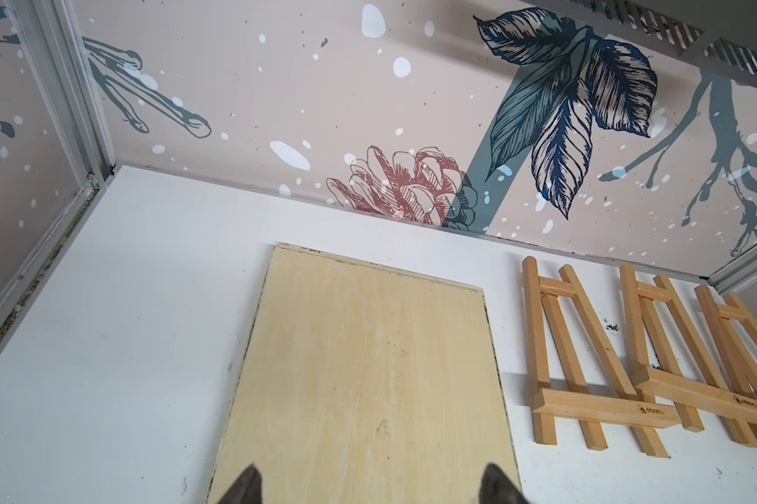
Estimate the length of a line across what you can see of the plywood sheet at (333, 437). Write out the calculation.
Physical size ≈ 29.4 cm
Endpoints: (230, 414), (518, 479)
Apparent size = √((518 - 230)² + (479 - 414)²) = 295 px
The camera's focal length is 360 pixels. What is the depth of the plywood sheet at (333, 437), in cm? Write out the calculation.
Depth = focal length · physical size / apparent size = 360 · 29.4 / 295 = 35.9 cm
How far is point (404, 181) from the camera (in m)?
0.583
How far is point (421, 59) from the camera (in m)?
0.455
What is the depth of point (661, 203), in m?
0.640
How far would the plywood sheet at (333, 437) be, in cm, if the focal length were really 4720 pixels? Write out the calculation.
Depth = focal length · physical size / apparent size = 4720 · 29.4 / 295 = 470.4 cm
